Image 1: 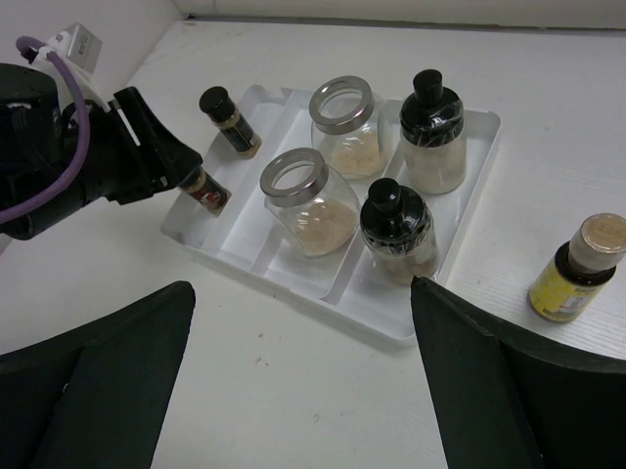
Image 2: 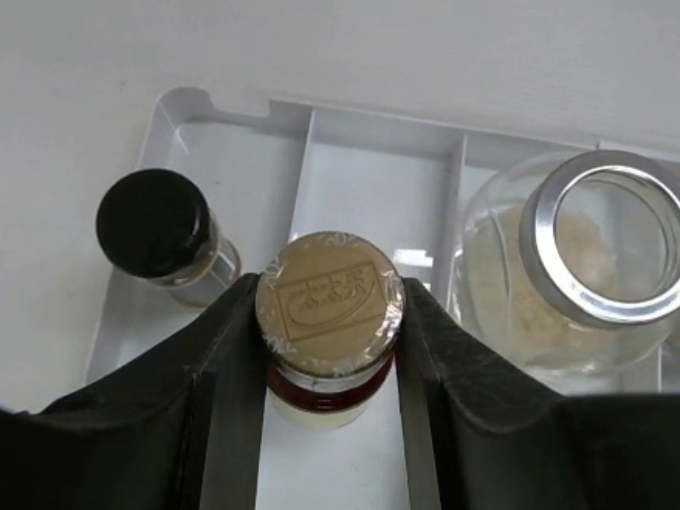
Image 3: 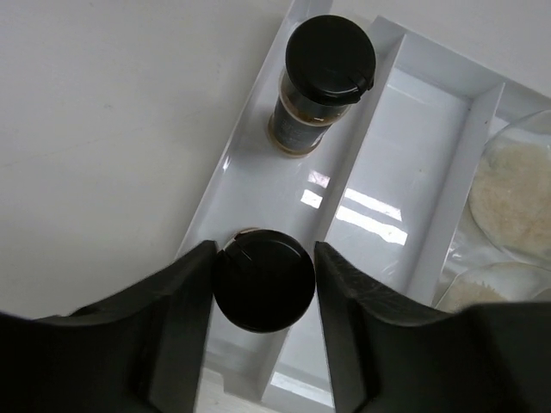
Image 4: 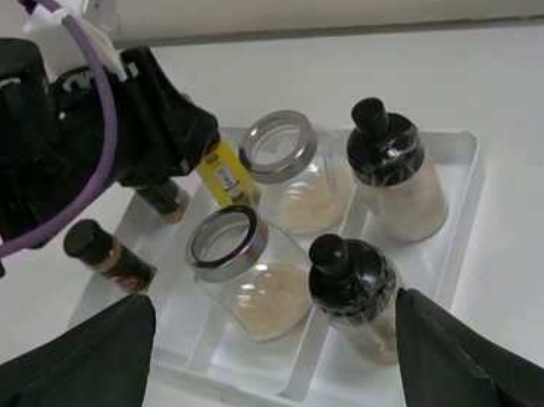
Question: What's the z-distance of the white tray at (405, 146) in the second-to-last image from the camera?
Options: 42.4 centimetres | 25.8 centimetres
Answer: 25.8 centimetres

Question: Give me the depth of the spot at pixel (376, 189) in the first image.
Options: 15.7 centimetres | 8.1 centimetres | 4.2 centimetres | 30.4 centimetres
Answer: 30.4 centimetres

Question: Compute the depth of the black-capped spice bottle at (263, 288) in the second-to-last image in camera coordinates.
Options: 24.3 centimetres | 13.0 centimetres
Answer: 13.0 centimetres

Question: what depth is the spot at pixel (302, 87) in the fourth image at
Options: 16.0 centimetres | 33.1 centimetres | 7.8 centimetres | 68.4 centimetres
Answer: 68.4 centimetres

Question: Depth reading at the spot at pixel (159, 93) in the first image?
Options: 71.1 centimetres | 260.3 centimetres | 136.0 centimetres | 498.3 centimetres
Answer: 71.1 centimetres

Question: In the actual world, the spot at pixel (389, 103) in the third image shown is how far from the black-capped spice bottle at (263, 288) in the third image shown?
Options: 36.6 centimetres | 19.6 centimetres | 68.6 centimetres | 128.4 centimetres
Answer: 19.6 centimetres

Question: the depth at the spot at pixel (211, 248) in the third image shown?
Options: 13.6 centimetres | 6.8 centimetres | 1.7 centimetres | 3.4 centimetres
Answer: 13.6 centimetres

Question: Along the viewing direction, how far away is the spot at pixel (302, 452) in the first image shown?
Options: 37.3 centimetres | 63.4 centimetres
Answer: 37.3 centimetres

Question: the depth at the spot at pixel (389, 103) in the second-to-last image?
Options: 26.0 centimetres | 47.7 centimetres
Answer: 26.0 centimetres

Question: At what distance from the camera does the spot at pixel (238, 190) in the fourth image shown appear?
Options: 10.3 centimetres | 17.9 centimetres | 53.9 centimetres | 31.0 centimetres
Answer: 53.9 centimetres

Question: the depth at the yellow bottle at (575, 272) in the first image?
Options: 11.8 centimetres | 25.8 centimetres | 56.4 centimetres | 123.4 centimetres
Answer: 25.8 centimetres

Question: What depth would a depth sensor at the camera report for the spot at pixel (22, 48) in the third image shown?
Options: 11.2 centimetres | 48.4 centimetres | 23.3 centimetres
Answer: 23.3 centimetres

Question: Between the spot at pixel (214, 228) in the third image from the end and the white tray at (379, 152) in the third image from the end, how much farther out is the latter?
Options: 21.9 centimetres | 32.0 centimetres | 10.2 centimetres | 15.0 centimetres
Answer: 10.2 centimetres

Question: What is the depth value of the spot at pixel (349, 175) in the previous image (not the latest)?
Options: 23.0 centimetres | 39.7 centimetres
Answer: 23.0 centimetres

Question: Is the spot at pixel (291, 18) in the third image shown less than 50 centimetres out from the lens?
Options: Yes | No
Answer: Yes

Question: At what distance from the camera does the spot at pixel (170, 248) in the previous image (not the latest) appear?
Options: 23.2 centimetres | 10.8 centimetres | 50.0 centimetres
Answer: 23.2 centimetres

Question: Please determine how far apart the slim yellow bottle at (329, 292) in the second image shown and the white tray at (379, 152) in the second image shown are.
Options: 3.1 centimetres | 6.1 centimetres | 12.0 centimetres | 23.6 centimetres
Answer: 23.6 centimetres

